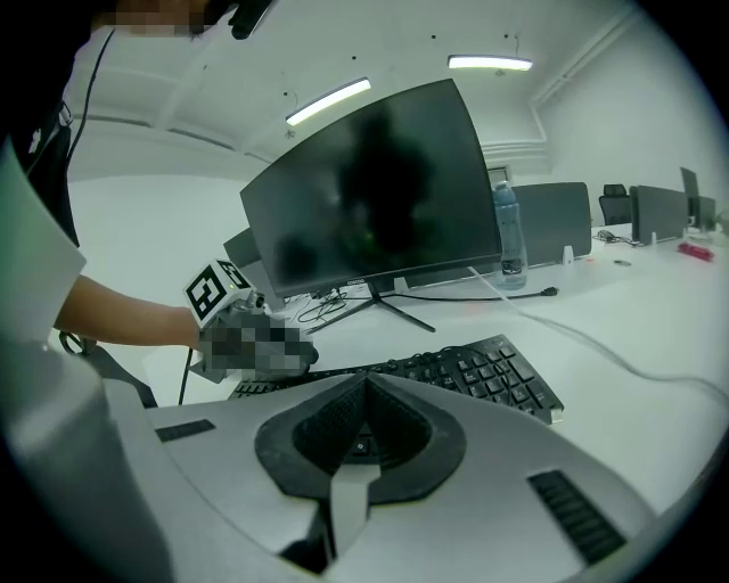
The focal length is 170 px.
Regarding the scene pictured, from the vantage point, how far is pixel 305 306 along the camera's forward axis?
68.7cm

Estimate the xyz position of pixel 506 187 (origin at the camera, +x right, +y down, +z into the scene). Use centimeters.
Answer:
(32.7, -23.9, 30.2)

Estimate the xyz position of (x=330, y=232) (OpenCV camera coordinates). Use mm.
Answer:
(-82, -132, 386)

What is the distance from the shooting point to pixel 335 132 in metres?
0.287

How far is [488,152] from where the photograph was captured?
2.233 meters

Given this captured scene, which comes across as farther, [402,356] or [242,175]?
[242,175]

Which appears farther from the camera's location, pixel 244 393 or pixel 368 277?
pixel 368 277

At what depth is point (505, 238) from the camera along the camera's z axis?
336 millimetres

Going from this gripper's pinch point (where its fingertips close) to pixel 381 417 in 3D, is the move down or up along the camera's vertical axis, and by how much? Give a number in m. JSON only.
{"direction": "down", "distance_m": 0.021}

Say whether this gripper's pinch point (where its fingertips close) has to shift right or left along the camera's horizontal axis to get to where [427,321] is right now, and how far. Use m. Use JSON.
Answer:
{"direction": "right", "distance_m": 0.137}

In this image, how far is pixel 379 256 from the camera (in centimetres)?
37.1

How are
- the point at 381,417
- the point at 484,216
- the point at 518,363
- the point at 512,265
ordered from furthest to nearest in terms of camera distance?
the point at 512,265 > the point at 484,216 > the point at 518,363 > the point at 381,417

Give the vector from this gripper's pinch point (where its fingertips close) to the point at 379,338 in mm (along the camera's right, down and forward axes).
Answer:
(35, 48, 239)

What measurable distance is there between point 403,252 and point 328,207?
19.5 centimetres

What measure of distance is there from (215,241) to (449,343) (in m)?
2.803

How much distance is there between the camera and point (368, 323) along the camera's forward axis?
1.366 ft

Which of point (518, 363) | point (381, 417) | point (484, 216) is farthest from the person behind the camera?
point (484, 216)

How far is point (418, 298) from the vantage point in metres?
0.464

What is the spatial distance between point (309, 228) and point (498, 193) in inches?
18.18

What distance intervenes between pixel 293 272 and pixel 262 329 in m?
0.315

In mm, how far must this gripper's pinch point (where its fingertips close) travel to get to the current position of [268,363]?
133

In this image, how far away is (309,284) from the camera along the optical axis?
469 millimetres

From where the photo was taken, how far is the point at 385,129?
26.0 centimetres

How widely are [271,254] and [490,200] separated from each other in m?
0.561

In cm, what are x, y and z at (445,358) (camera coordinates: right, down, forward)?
(10.7, 9.2, 21.1)

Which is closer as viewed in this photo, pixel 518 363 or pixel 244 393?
pixel 518 363

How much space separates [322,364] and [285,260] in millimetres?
314
